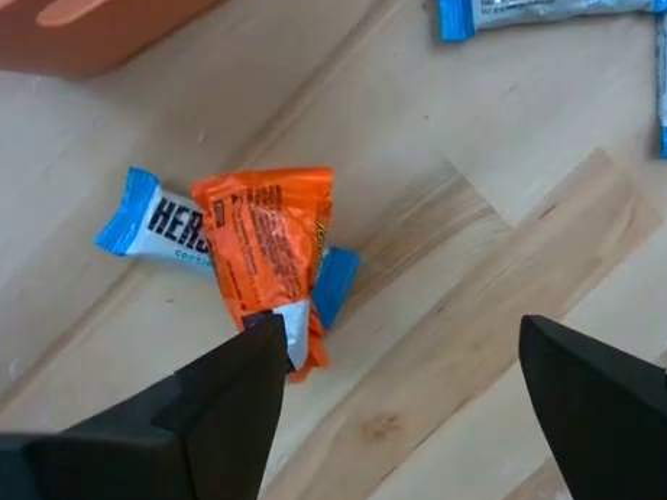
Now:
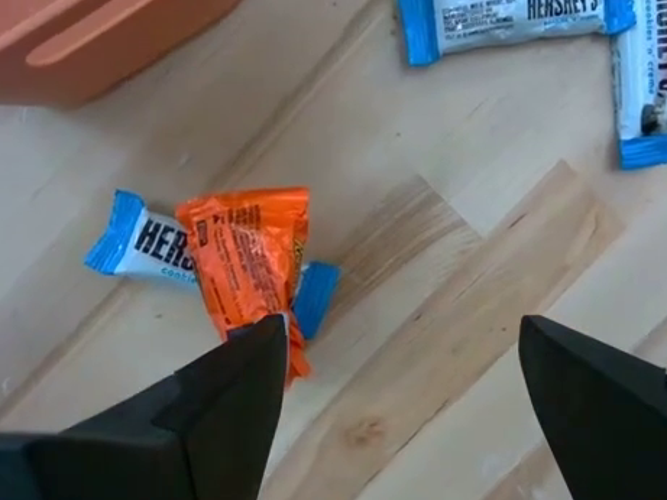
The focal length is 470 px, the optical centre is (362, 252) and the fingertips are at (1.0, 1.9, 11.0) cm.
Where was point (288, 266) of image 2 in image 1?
[310, 250]
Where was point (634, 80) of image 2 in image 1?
out of view
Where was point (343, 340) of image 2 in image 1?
[362, 330]
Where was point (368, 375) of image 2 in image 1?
[387, 367]
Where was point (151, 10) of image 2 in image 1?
out of view
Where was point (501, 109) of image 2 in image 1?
[536, 90]
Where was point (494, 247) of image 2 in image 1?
[522, 238]
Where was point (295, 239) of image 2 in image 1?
[318, 221]
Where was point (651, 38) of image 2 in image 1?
out of view
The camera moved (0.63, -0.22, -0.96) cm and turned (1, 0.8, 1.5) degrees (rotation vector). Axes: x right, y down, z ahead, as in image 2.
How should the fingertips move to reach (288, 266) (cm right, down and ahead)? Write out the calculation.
Match in image 1: (310, 250)
Lens distortion: small
Corrected for the turn = (310, 250) rotated by (-1, -0.8, -1.5) degrees = (303, 260)
Parallax in x = 303 - 288 = 15 px
Pixels from centre = 303 - 362 = -59 px
Depth = (focal length × move right - pixels from centre × move ahead) / parallax = (470 × 0.63 - (-59) × (-0.96)) / 15 = (296.1 - 56.64) / 15 = 239.46 / 15 = 16.0 cm
Right of the camera = (x - centre x) × depth / focal length = (288 - 362) × 16.0 / 470 = -2.5 cm
Down from the camera = (y - centre y) × depth / focal length = (266 - 252) × 16.0 / 470 = 0.5 cm
From the fingertips = (right, down, depth) - fingertips = (-2.5, 0.5, 16.0) - (1.0, 1.9, 11.0) = (-3.5, -1.4, 5.0) cm
Between the fingers? no
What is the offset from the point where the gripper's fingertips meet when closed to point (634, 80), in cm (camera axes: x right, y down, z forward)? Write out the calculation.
Match in image 1: out of view, so can't triangulate
Depth ≈ 19.1 cm
Right of the camera ≈ 11.2 cm
Down from the camera ≈ -7.1 cm
From the fingertips = (right, down, depth) - fingertips = (11.2, -7.1, 19.1) - (1.0, 1.9, 11.0) = (10.2, -9.0, 8.1) cm
Between the fingers? no
